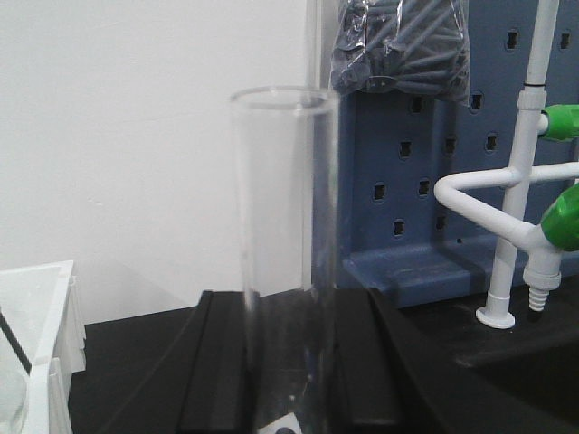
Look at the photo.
At what distance from the camera does the test tube at pixel (285, 252) appear?
A. 9.3 centimeters
B. 82.2 centimeters
C. 19.3 centimeters
D. 39.8 centimeters

A.

Tell me if the surface at (453, 243) is farther away than the surface at (359, 367).
A. Yes
B. No

A.

Which is nearer to us in this shot, the surface at (61, 183) or the surface at (352, 187)?
A. the surface at (352, 187)
B. the surface at (61, 183)

B.

Let me know the depth of the surface at (53, 61).
A. 46.9 centimeters
B. 23.0 centimeters

A.

Estimate the distance that separates the surface at (352, 187) and the test tube at pixel (285, 252).
A. 13.8 centimeters
B. 50.5 centimeters
C. 26.4 centimeters

B.

Depth of the surface at (290, 23) minus depth of the surface at (544, 417)?
A. 132.8 centimeters
B. 46.9 centimeters
C. 223.5 centimeters
D. 78.9 centimeters

B.

